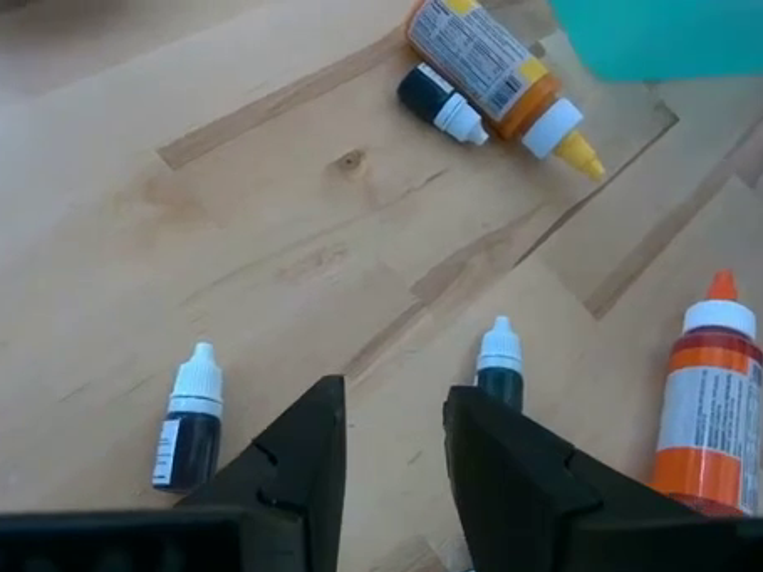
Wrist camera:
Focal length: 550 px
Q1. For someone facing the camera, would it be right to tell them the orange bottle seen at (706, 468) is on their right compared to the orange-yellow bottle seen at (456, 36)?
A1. No.

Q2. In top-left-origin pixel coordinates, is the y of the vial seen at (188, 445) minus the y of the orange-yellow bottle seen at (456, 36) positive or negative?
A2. Positive.

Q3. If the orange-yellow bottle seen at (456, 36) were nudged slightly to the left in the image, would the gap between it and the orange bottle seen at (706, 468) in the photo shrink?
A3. No.

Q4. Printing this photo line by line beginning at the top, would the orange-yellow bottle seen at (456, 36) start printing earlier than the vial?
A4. Yes.

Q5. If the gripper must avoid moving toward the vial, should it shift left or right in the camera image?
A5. Right.

